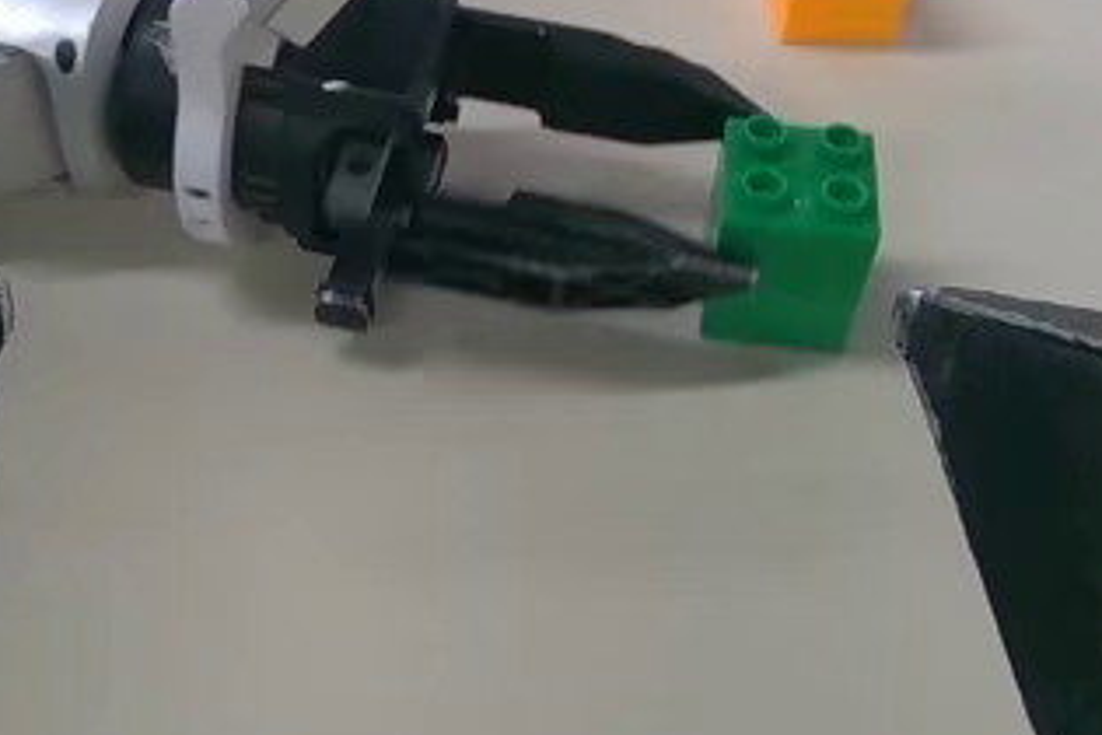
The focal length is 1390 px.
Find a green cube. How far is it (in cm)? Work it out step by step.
Location: (799, 190)
Endpoints: (786, 343), (804, 126)
Size in the image = √((804 − 786)² + (343 − 126)²) = 218 px
Real size ≈ 4.5 cm
Depth = focal length × real size / size in the image = 1390 × 4.5 / 218 = 28.7 cm
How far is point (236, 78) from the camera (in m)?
0.275
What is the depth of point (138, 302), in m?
0.311
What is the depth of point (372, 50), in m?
0.292
